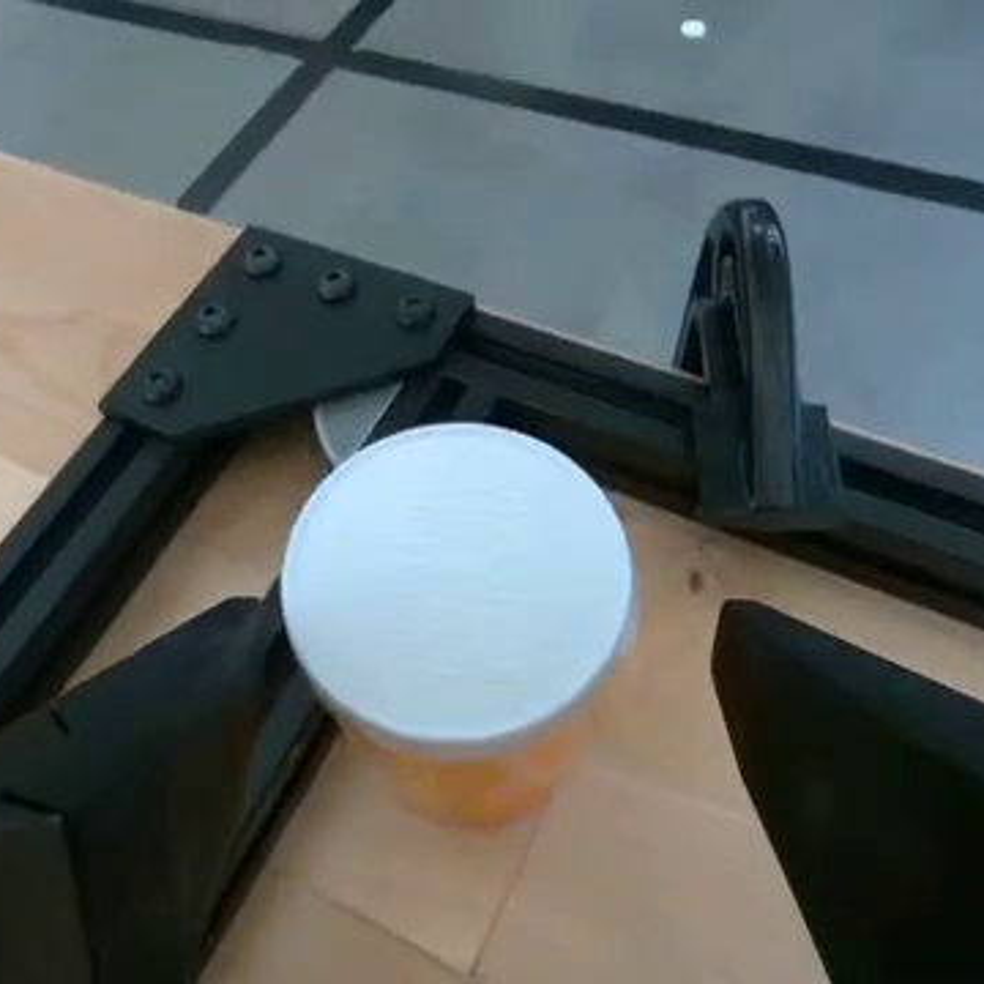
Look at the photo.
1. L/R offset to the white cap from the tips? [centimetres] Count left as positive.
0.3
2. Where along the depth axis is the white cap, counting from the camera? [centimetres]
11.5
